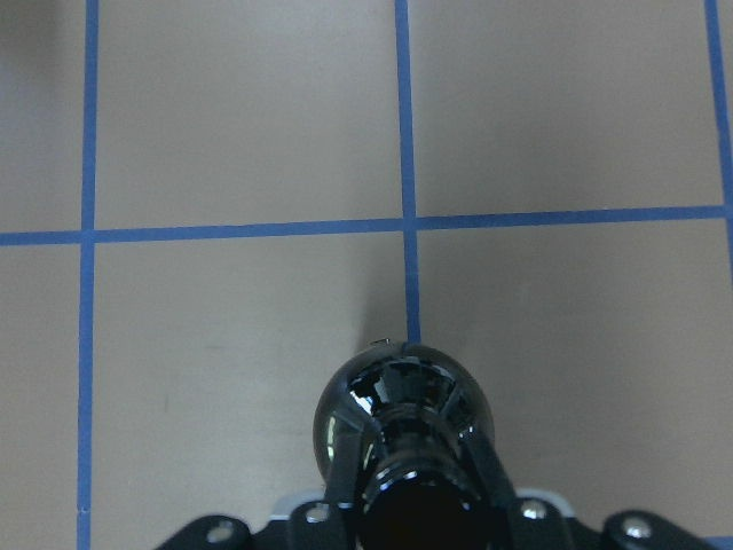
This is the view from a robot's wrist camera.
Based on this photo, what's the distance between the spot at pixel (301,180) and the spot at pixel (636,512) in millimetres? Answer in a sentence.
It's about 330 millimeters.

How far away from the viewer does the spot at pixel (301,180) sit in millimetres? Tell me briefly.
About 399 millimeters.

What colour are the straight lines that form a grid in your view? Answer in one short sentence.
The grid lines are blue.

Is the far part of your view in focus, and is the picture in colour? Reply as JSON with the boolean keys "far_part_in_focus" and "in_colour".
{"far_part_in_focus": true, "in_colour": true}

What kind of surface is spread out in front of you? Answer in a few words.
A plain, flat, light greyish-beige surface

How far apart, point to point, are the spot @ (402,394) and the spot at pixel (381,423) in millimetres? Tell me briefly.
Estimated: 27 millimeters.

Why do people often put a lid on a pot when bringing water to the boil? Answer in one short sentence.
A lid traps heat, so the water boils sooner.

checking depth order, the spot @ (402,394) or the spot at pixel (636,512) nearer the camera? Tell me briefly.
The spot at pixel (636,512), I think.

